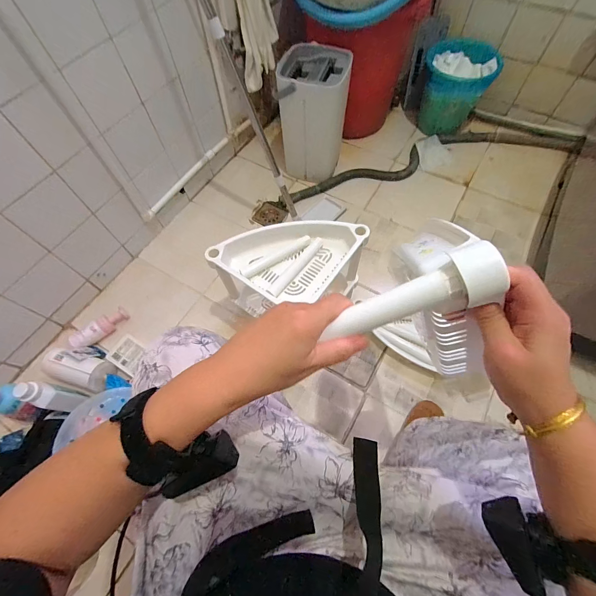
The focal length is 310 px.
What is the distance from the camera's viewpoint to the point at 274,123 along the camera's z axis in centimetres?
136.0

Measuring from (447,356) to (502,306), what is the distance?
0.369ft

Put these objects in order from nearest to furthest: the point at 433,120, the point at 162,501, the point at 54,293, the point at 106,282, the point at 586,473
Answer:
the point at 586,473 < the point at 162,501 < the point at 54,293 < the point at 106,282 < the point at 433,120

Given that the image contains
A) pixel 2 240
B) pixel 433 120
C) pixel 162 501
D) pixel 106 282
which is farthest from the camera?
pixel 433 120

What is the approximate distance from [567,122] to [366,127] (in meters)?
0.86

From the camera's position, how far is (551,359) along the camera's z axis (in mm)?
222

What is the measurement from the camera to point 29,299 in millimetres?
876

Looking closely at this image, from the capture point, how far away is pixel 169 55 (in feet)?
2.91

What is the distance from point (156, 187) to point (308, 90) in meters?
0.59

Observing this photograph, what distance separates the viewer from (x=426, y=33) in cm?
128.7

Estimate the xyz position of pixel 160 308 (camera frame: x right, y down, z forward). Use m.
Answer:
(-0.462, 0.036, 1.029)

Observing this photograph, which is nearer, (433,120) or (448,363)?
(448,363)

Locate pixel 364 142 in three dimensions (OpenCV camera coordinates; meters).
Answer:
(0.316, -0.742, 1.459)

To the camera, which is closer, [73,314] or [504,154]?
[73,314]

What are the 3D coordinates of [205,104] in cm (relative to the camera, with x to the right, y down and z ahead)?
(-32.5, -67.8, 107.3)

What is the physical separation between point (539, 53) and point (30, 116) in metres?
1.74

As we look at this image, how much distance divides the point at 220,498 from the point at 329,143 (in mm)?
1143

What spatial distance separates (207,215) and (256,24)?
65.3cm

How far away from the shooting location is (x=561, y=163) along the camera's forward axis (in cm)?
129.1

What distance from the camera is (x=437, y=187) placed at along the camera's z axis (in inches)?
49.43

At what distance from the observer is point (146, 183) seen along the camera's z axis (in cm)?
101.7

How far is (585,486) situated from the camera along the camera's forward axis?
22.6cm

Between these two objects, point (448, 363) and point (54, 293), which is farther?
point (54, 293)
